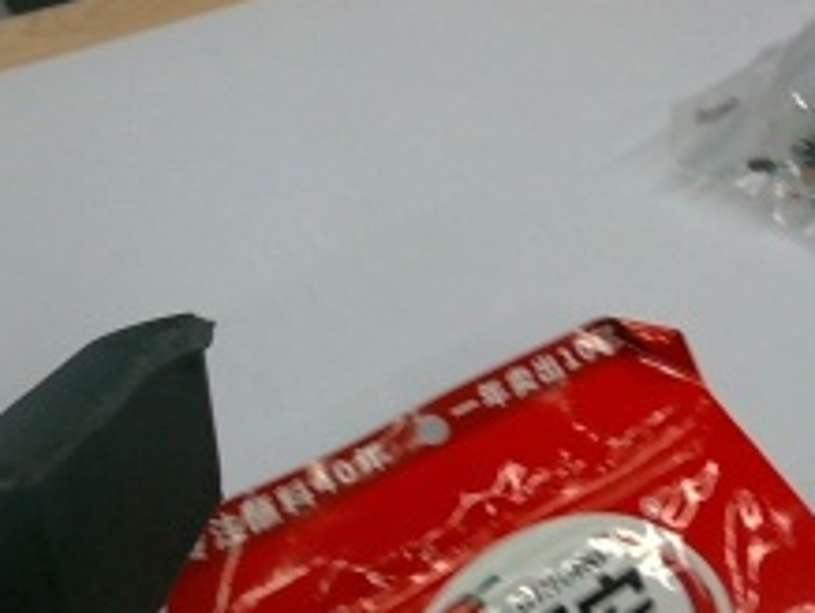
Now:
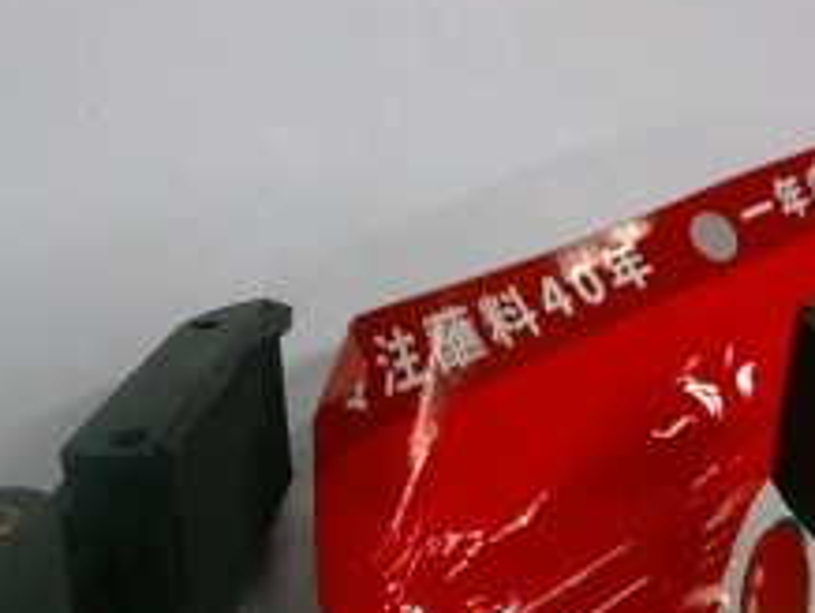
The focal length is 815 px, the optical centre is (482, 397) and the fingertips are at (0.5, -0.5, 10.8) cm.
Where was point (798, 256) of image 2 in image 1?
[504, 429]
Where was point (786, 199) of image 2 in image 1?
[488, 396]
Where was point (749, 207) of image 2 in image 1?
[457, 406]
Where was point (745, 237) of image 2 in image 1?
[457, 426]
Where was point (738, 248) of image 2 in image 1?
[451, 434]
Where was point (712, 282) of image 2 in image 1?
[434, 457]
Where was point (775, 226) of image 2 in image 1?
[482, 414]
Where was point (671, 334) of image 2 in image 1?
[401, 493]
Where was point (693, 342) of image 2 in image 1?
[417, 495]
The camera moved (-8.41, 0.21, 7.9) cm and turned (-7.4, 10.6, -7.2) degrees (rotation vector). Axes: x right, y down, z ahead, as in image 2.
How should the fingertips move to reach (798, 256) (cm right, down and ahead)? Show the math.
Match in image 1: (504, 429)
Lens distortion: small
With the camera's turn undone = (504, 429) rotated by (7.4, -10.6, 7.2) degrees = (355, 316)
Shift in x = 355 - 798 = -443 px
Pixels from centre = 355 - 482 = -127 px
Depth = (focal length * move right - pixels from centre * move ahead) / shift = (815 * (-8.41) - (-127) * 7.9) / (-443) = (-6854.15 - (-1003.3)) / (-443) = -5850.85 / (-443) = 13.2 cm
Right of the camera = (x - centre x) * depth / focal length = (798 - 482) * 13.2 / 815 = 5.1 cm
Down from the camera = (y - centre y) * depth / focal length = (256 - 397) * 13.2 / 815 = -2.3 cm
From the fingertips = (right, down, depth) - fingertips = (5.1, -2.3, 13.2) - (0.5, -0.5, 10.8) = (4.6, -1.8, 2.4) cm
Between the fingers? no
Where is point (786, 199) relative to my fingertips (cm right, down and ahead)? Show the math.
Match in image 1: (488, 396)
Lens distortion: small
With the camera's turn undone = (488, 396) rotated by (7.4, -10.6, 7.2) degrees = (342, 280)
Shift in x = 342 - 786 = -444 px
Pixels from centre = 342 - 482 = -140 px
Depth = (focal length * move right - pixels from centre * move ahead) / shift = (815 * (-8.41) - (-140) * 7.9) / (-444) = (-6854.15 - (-1106)) / (-444) = -5748.15 / (-444) = 12.9 cm
Right of the camera = (x - centre x) * depth / focal length = (786 - 482) * 12.9 / 815 = 4.8 cm
Down from the camera = (y - centre y) * depth / focal length = (199 - 397) * 12.9 / 815 = -3.1 cm
From the fingertips = (right, down, depth) - fingertips = (4.8, -3.1, 12.9) - (0.5, -0.5, 10.8) = (4.3, -2.6, 2.1) cm
Between the fingers? no
